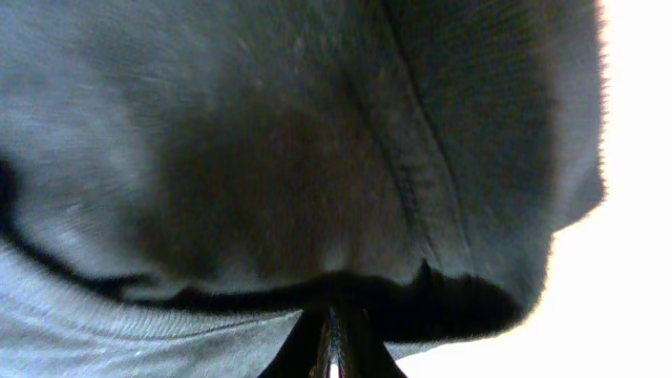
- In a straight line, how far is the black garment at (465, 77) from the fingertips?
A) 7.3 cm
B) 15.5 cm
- A
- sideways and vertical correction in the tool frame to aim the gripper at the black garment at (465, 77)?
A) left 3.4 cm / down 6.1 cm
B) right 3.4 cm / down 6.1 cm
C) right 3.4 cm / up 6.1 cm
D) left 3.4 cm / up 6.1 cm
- C
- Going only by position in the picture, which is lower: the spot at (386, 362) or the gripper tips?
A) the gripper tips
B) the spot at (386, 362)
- B
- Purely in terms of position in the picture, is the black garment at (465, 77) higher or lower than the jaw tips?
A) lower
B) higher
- B
